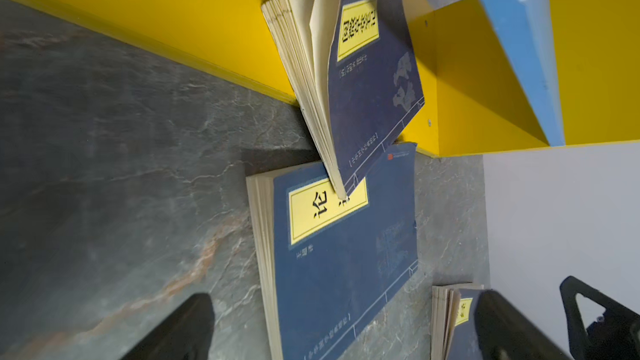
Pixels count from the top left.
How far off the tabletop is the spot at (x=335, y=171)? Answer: Relative to the tabletop, the height of the spot at (x=335, y=171) is 2.1 centimetres.
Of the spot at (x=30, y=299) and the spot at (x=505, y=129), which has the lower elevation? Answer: Of the spot at (x=30, y=299) and the spot at (x=505, y=129), the spot at (x=30, y=299) is lower.
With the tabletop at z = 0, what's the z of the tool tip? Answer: The fingertips are 8.6 centimetres off the tabletop.
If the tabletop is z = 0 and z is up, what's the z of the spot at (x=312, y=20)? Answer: Measured up from the tabletop, the spot at (x=312, y=20) is at 3.5 centimetres.
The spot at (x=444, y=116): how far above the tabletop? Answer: Measured up from the tabletop, the spot at (x=444, y=116) is at 2.1 centimetres.
